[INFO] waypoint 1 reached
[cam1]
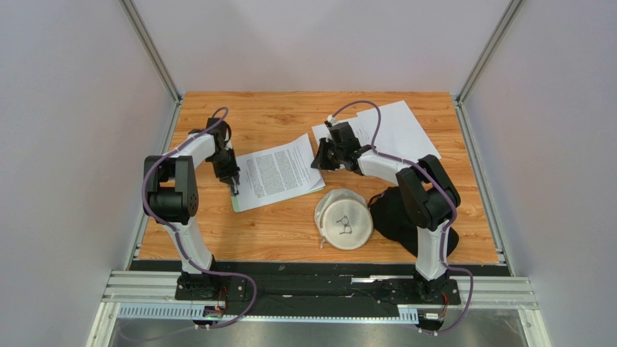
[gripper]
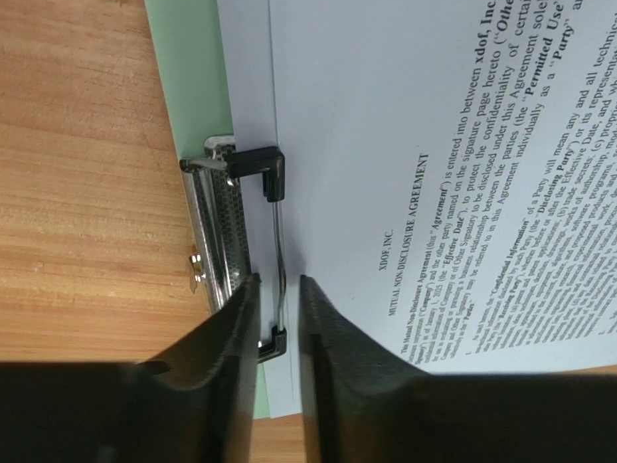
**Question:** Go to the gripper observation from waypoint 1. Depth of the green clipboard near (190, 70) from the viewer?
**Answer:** The z-distance from the camera to the green clipboard near (190, 70) is 104 mm.

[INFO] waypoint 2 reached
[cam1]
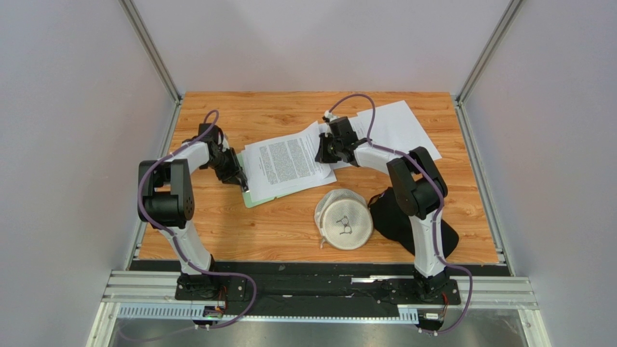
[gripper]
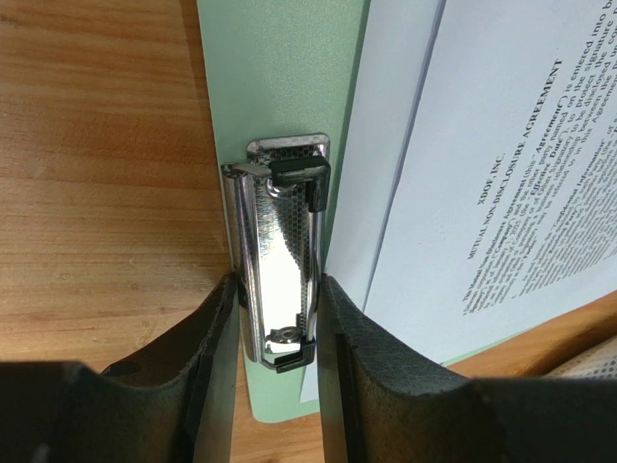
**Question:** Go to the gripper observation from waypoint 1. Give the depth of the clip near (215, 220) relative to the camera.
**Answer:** The clip near (215, 220) sits 127 mm from the camera.

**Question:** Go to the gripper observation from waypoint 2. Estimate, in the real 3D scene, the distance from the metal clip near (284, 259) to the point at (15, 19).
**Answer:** Measured point to point, the metal clip near (284, 259) and the point at (15, 19) are 92 mm apart.

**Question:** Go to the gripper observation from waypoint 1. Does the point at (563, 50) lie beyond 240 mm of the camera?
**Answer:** no

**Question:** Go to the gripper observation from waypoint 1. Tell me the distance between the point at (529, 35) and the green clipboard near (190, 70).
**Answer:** Measured in 3D, the distance from the point at (529, 35) to the green clipboard near (190, 70) is 87 mm.

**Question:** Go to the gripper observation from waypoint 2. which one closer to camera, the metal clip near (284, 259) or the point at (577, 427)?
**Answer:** Of the metal clip near (284, 259) and the point at (577, 427), the one in front from the camera's view is the point at (577, 427).

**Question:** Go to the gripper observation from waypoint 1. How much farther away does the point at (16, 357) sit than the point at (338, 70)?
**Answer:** With the point at (338, 70) set to zero depth, the point at (16, 357) sits at 55 mm.

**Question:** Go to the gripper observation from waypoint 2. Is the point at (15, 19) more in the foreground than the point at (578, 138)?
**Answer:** yes

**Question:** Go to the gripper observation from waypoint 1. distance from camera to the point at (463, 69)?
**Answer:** The point at (463, 69) has a depth from the camera of 117 mm.

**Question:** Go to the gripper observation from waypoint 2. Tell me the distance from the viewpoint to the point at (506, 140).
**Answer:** In camera coordinates, the point at (506, 140) has a depth of 164 mm.

